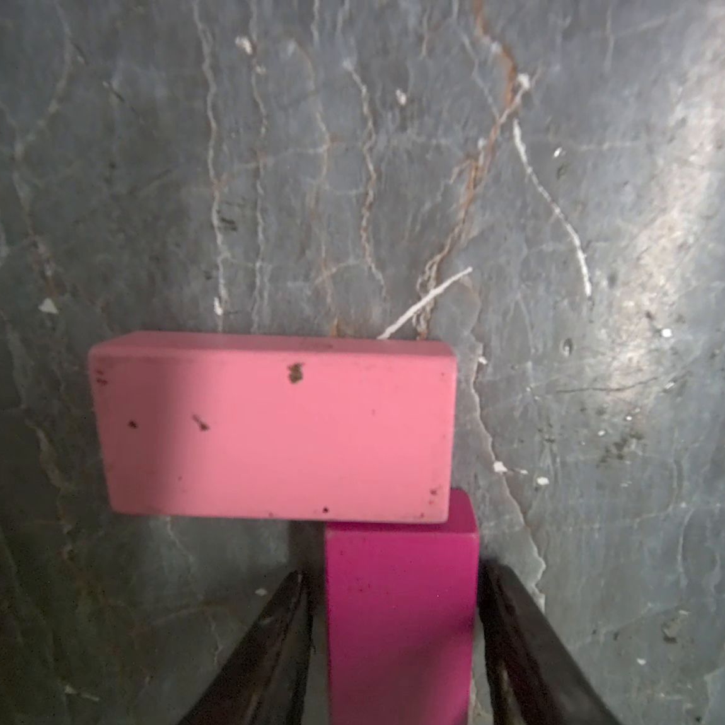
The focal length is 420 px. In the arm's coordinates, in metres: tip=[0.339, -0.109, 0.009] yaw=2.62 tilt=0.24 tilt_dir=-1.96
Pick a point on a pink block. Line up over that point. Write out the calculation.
Pink block: at (277, 425)
Spot straight below the gripper: (397, 601)
Gap right in the image ≈ -0.020 m
Gap up in the image ≈ 0.045 m
Image right, in the arm's axes = (cos(yaw), sin(yaw)) = (cos(2.62), sin(2.62)) = (-0.867, 0.498)
Image up, in the arm's axes = (-sin(yaw), cos(yaw)) = (-0.498, -0.867)
Move = gap right * image right + gap up * image up = -0.020 * (-0.867, 0.498) + 0.045 * (-0.498, -0.867) = (-0.005, -0.049) m
New position = tip + move = (0.339, -0.109) + (-0.005, -0.049) = (0.334, -0.158) m
Distance to move = sqrt((-0.005)^2 + (-0.049)^2) = 0.049 m
Lined up before moving (within 0.02 m)? 0.049 >= 0.02, so no
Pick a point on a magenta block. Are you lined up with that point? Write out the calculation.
Magenta block: at (400, 622)
Spot straight below the gripper: (397, 601)
Gap right in the image ≈ 0.001 m
Gap up in the image ≈ 0.009 m, after correcting for the viewing angle (in raw pixels, the point is below the landing spot)
Image right, in the arm's axes = (cos(yaw), sin(yaw)) = (cos(2.62), sin(2.62)) = (-0.867, 0.498)
Image up, in the arm's axes = (-sin(yaw), cos(yaw)) = (-0.498, -0.867)
Move = gap right * image right + gap up * image up = 0.001 * (-0.867, 0.498) + 0.009 * (-0.498, -0.867) = (-0.005, -0.007) m
New position = tip + move = (0.339, -0.109) + (-0.005, -0.007) = (0.334, -0.116) m
Distance to move = sqrt((-0.005)^2 + (-0.007)^2) = 0.009 m
Lined up (within 0.02 m)? 0.009 < 0.02, so yes
